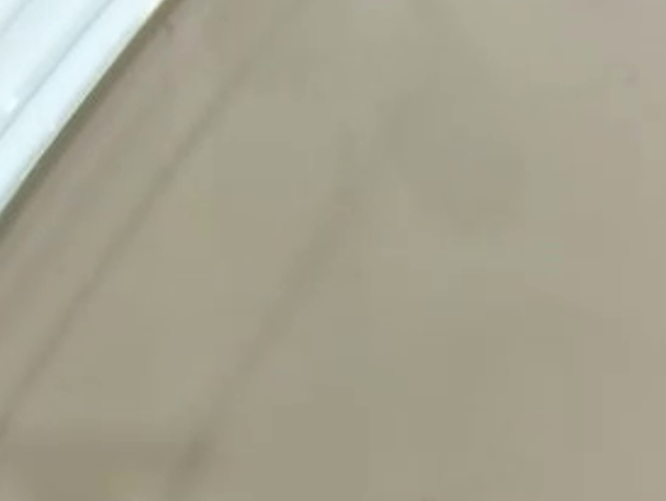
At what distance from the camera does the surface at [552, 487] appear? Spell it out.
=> eleven inches
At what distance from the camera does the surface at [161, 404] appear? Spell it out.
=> eleven inches
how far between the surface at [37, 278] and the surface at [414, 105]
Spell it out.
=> six inches
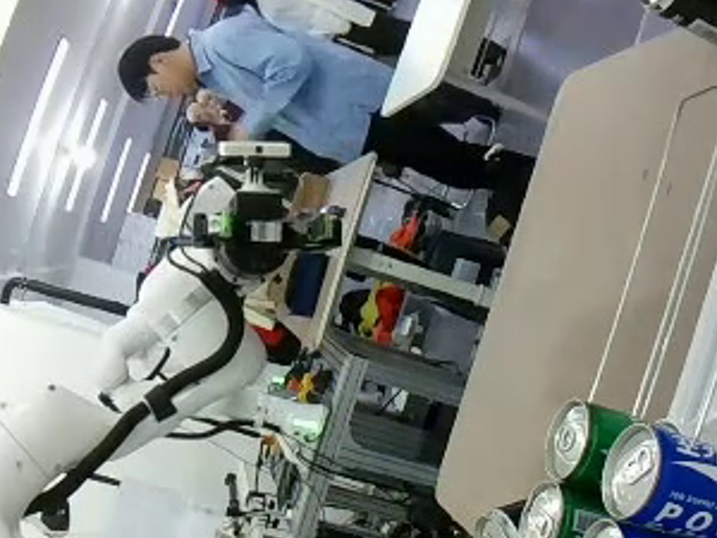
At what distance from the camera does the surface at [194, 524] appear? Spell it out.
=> one hundred forty-nine inches
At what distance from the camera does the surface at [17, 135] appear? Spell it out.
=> one hundred seventy-four inches
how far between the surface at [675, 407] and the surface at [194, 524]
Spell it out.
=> one hundred thirty-one inches
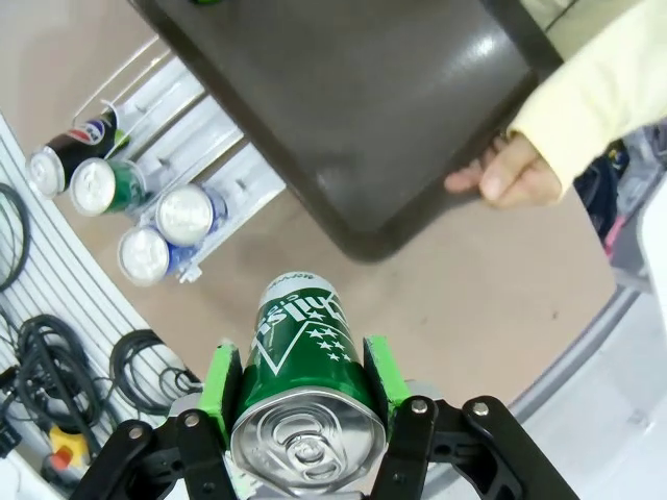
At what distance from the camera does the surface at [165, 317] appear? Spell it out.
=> eighteen inches
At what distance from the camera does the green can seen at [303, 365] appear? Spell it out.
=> four inches
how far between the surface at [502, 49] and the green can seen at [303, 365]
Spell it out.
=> eighteen inches
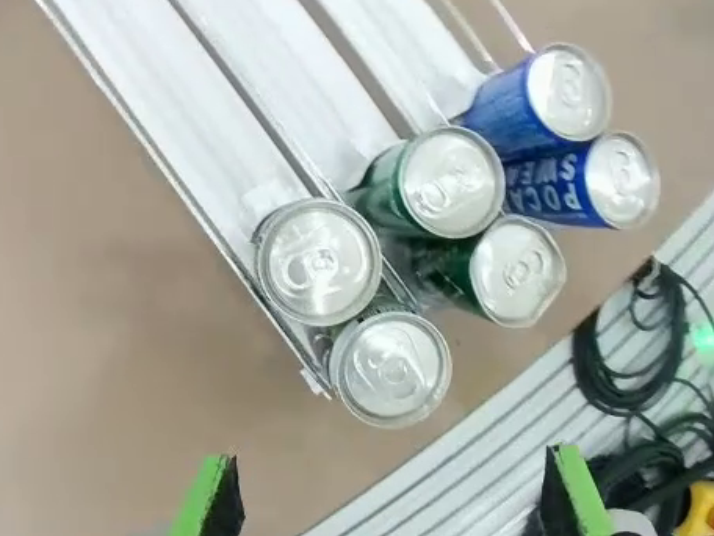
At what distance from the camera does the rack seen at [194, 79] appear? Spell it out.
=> fourteen inches
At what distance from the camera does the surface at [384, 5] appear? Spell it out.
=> fifteen inches
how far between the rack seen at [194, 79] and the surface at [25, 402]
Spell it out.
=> ten inches
